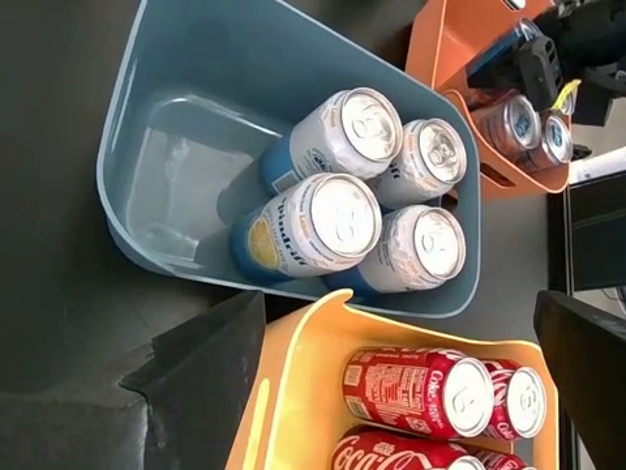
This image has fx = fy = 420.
So how far away from us is the blue bin at (x=151, y=118) in this picture?
1) 10.8 centimeters
2) 33.6 centimeters
3) 19.1 centimeters
Answer: 2)
Depth of the spot at pixel (x=0, y=316) minus depth of the yellow bin at (x=278, y=391)?
1) 7.3 centimeters
2) 4.5 centimeters
Answer: 2)
Tell me which of the spot at pixel (x=498, y=132) and the spot at pixel (x=429, y=214) sits nearer to the lens.
1) the spot at pixel (x=429, y=214)
2) the spot at pixel (x=498, y=132)
Answer: 1)
Guess how far the spot at pixel (x=158, y=21) is from the lens.
1) 44.1 centimeters
2) 26.0 centimeters
Answer: 2)
